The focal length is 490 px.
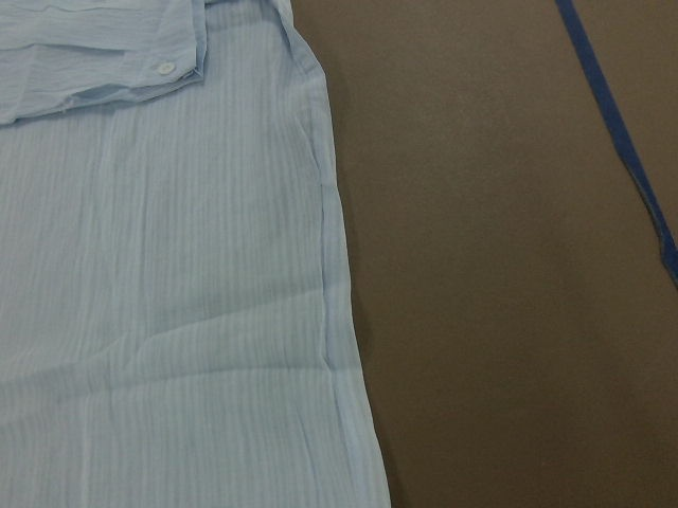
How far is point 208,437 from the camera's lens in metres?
0.26

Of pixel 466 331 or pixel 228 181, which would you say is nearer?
pixel 466 331

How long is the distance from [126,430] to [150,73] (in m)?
0.24

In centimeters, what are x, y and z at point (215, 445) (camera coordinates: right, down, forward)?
(-6.5, 10.0, 25.5)

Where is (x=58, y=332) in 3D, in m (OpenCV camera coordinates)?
(-0.169, 0.048, 0.294)

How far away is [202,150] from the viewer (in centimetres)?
32.4

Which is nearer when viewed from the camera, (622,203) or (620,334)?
(620,334)

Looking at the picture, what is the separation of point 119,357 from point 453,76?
0.26 m

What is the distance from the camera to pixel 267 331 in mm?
270

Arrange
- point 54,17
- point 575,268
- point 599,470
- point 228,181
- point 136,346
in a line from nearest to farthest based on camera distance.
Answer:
point 599,470 < point 575,268 < point 136,346 < point 228,181 < point 54,17

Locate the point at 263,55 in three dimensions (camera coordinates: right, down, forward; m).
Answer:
(-0.054, -0.138, 0.343)

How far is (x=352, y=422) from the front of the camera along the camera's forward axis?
24.4cm

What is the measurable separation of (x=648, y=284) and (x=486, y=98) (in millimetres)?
139

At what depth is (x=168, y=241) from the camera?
30.4cm

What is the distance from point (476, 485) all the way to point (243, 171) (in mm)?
220

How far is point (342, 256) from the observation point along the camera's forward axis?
278mm

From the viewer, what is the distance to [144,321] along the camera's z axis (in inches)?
11.31

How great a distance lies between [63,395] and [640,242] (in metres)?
0.33

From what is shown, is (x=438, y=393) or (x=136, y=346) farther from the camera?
(x=136, y=346)

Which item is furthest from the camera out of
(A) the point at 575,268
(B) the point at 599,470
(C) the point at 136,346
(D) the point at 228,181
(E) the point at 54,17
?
(E) the point at 54,17

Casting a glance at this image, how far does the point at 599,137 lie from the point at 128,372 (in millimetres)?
298

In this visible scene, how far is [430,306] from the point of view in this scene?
0.26 m

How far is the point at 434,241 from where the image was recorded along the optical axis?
273mm
